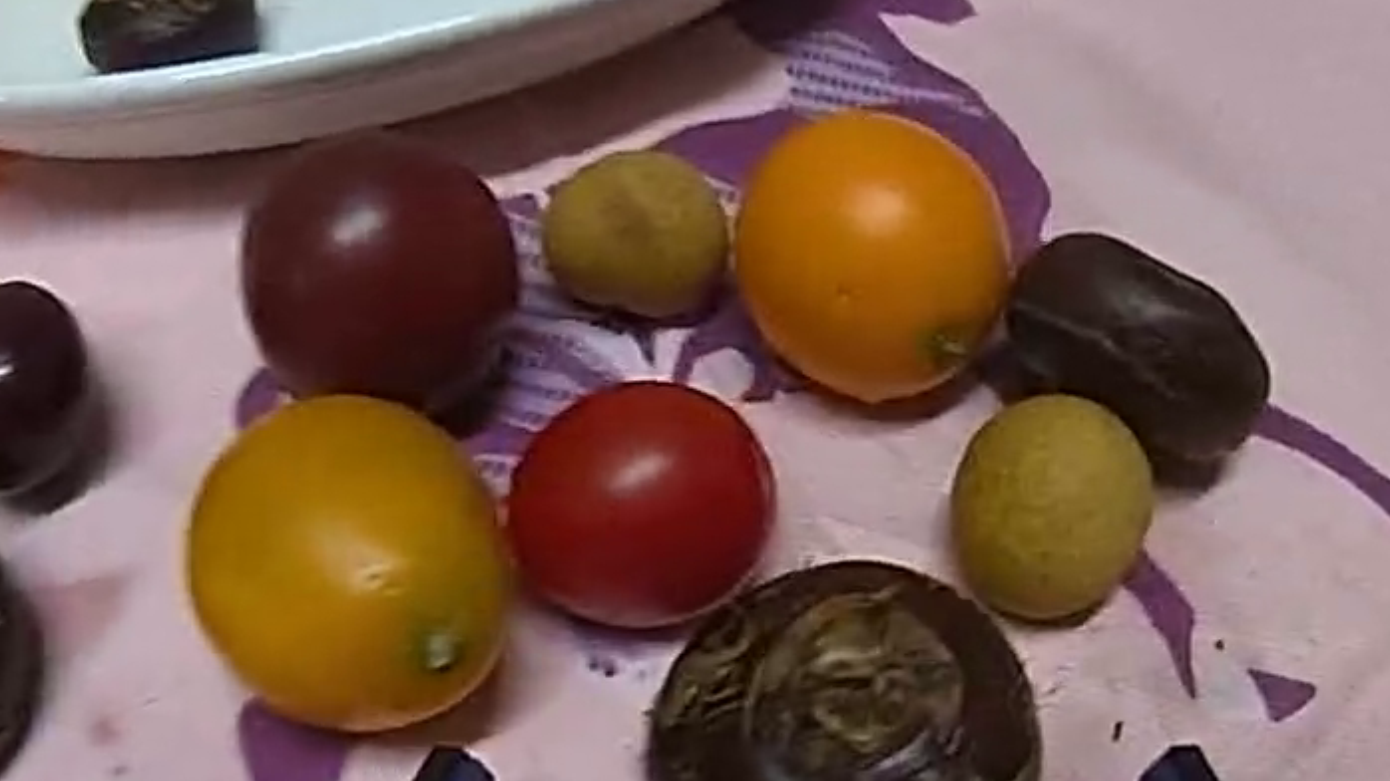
> Would the yellow-orange fruit at 347,562 be on the right or left hand side of a person looking over the camera's shoulder?
left
> With a barrier placed midway between the yellow-orange fruit at 347,562 and the dark wrinkled fruit at 845,752, which side of it in the image, right or left, would the arm reach to grab the dark wrinkled fruit at 845,752?
right
